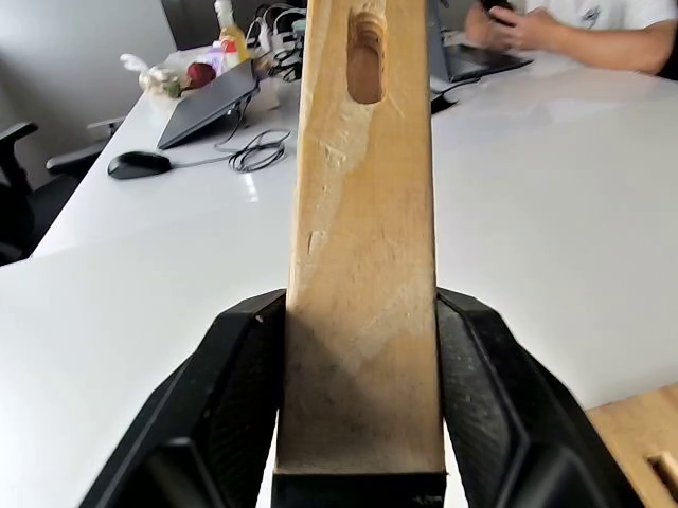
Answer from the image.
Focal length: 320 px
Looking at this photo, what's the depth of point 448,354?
That's 0.075 m.

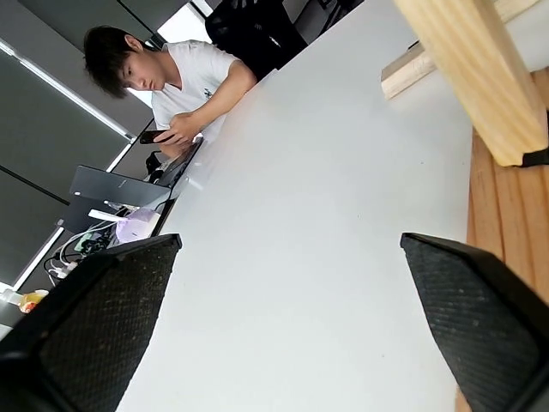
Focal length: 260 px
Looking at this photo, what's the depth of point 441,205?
That's 0.162 m.

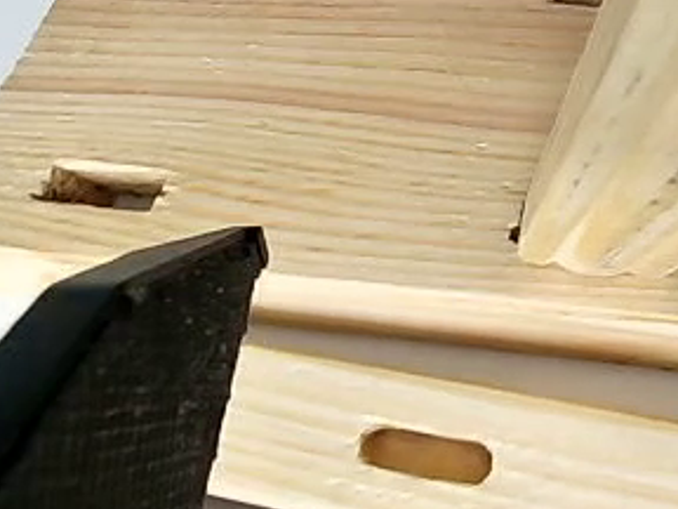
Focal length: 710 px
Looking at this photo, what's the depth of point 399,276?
That's 0.162 m.

